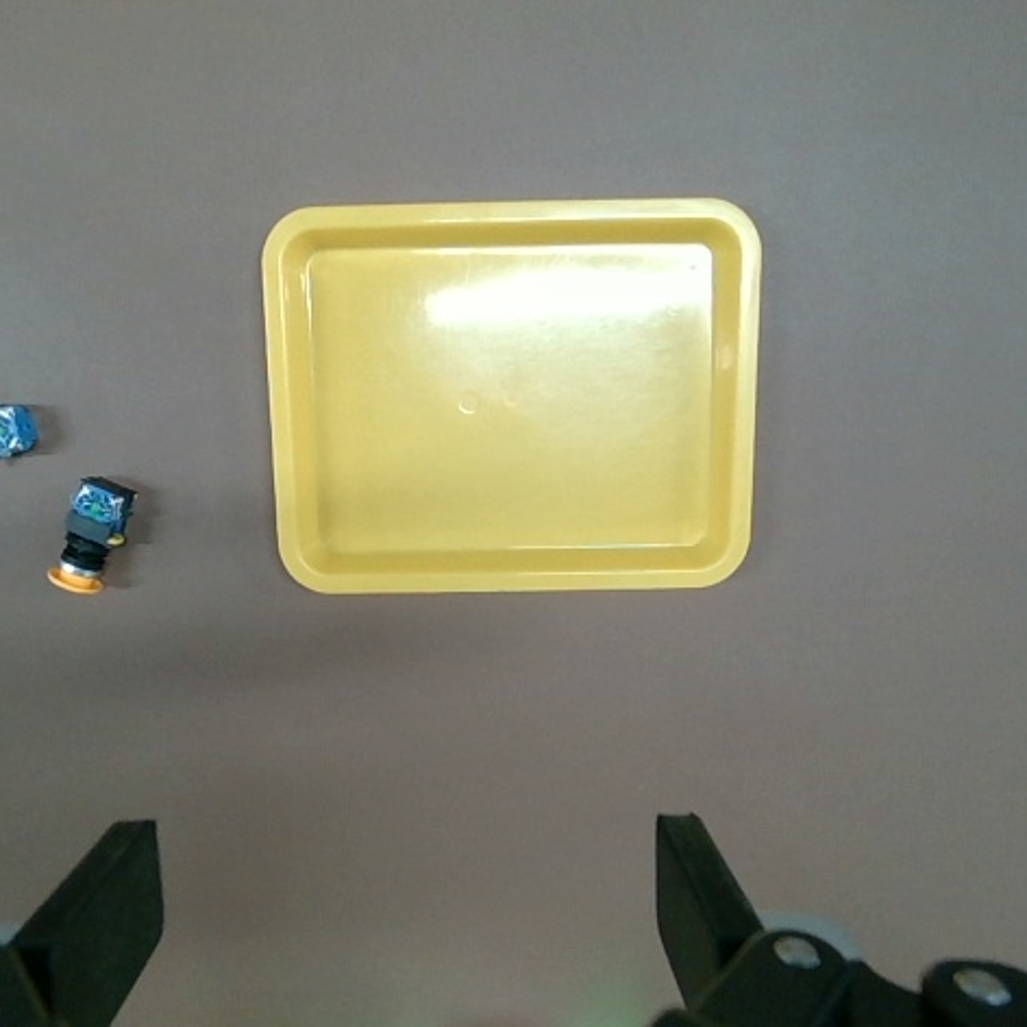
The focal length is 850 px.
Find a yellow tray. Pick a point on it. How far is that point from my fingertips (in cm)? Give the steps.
Where the fingertips would meet: pixel (408, 832), depth ≈ 16.4 cm
Yellow tray: pixel (514, 381), depth ≈ 59.7 cm
Forward = object depth − fingertip depth = 59.7 − 16.4 = 43.3 cm
Right of the fingertips ≈ 4.6 cm
Down from the fingertips ≈ -16.1 cm
Total distance = √(forward² + right² + down²) = √(43.3² + 4.6² + (-16.1)²) = 46.4 cm
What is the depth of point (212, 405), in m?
0.60
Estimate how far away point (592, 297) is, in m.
0.58
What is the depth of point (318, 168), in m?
0.57
